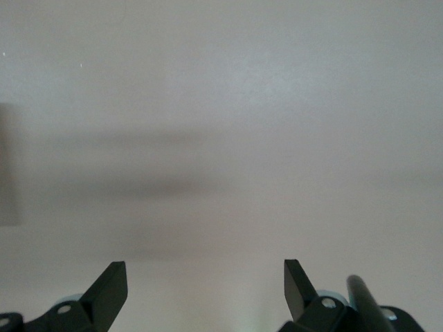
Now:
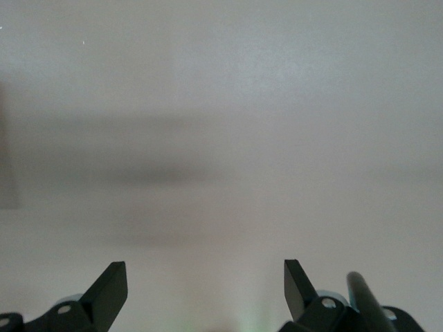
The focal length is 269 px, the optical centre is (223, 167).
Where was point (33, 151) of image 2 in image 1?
[33, 168]
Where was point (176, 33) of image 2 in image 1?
[167, 54]
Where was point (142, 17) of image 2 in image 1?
[136, 40]
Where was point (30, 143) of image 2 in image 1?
[29, 161]
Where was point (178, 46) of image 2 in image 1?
[170, 66]
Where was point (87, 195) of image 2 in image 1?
[85, 210]
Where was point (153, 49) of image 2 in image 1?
[146, 69]
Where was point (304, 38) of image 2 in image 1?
[290, 55]
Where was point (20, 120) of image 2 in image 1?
[20, 139]
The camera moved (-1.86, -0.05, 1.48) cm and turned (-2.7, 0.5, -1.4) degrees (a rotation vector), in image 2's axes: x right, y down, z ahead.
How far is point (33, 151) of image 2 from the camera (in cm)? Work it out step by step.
In image 1: (33, 168)
Lens distortion: small
Without the rotation = (33, 168) rotated by (2.7, -0.5, 1.4) degrees = (29, 151)
Parallax in x = 29 − 33 = -4 px, too small to triangulate
Depth ≈ 51.6 cm
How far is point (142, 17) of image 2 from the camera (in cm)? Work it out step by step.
In image 1: (136, 40)
Lens distortion: small
Without the rotation = (136, 40) rotated by (2.7, -0.5, 1.4) degrees = (135, 22)
Parallax in x = 135 − 142 = -7 px, too small to triangulate
Depth ≈ 45.4 cm
